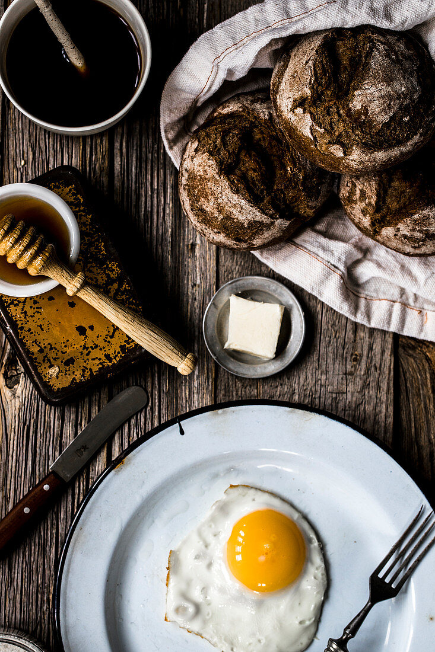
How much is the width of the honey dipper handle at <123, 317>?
1.3 centimeters
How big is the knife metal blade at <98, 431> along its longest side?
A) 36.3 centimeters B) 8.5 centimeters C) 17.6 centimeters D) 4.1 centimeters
B)
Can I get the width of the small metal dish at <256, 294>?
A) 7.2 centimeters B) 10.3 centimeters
A)
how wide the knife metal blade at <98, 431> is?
1.6 centimeters
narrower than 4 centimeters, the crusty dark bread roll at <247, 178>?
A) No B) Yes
A)
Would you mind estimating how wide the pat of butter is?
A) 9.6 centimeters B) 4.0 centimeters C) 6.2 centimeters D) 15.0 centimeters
B)
